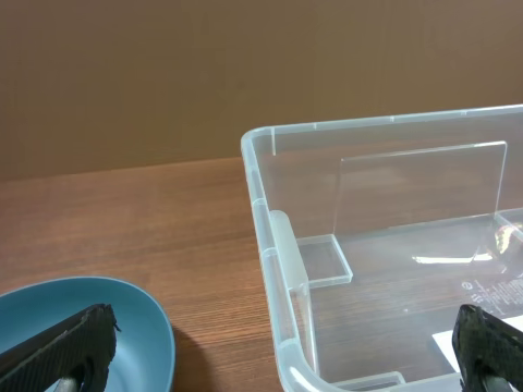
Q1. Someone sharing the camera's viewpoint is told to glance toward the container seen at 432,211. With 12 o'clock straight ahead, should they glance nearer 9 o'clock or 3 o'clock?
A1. 3 o'clock

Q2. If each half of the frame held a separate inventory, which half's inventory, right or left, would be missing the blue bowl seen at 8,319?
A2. Right

